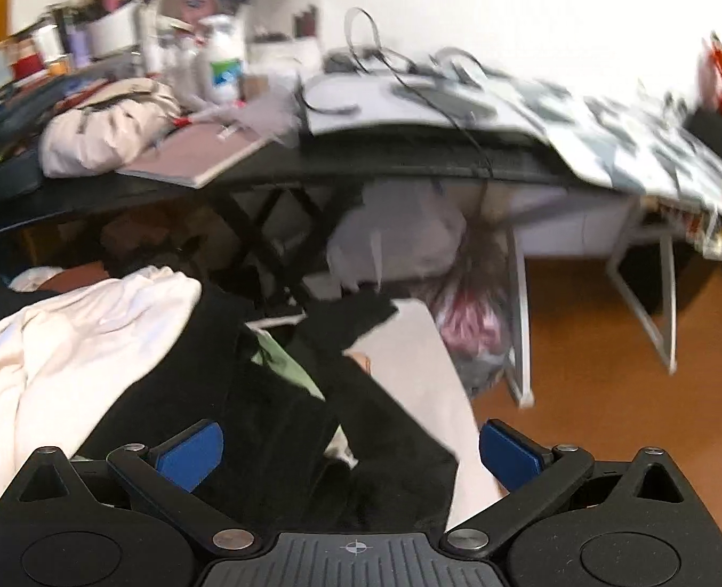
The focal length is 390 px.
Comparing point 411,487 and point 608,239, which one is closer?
point 411,487

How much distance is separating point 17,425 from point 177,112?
54.8cm

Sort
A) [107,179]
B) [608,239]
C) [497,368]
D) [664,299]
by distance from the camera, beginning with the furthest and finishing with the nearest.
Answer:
[608,239]
[664,299]
[497,368]
[107,179]

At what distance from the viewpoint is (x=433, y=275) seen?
96.0cm

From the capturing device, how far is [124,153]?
45.8cm

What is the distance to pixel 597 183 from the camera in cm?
50.3

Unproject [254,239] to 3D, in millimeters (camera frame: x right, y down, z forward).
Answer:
(-171, -88, 626)

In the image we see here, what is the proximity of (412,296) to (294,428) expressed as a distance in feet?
2.238

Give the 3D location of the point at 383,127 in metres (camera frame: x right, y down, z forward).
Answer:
(0.031, -0.226, 0.509)

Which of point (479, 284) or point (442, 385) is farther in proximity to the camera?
point (479, 284)

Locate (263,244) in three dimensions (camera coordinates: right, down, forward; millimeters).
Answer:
(-159, -81, 637)

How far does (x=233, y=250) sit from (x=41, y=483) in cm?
105.2

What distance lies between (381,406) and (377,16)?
0.861 m

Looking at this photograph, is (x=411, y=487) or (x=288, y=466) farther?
(x=411, y=487)

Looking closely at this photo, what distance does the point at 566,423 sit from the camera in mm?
995

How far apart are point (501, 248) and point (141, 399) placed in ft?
3.435

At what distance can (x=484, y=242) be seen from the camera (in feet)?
3.591

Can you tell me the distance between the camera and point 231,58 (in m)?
0.609

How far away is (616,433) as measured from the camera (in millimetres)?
967

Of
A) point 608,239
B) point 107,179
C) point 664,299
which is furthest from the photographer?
point 608,239

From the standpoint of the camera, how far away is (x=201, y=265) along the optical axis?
3.086ft

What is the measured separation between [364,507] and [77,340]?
32.7cm

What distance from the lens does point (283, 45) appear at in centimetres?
66.7
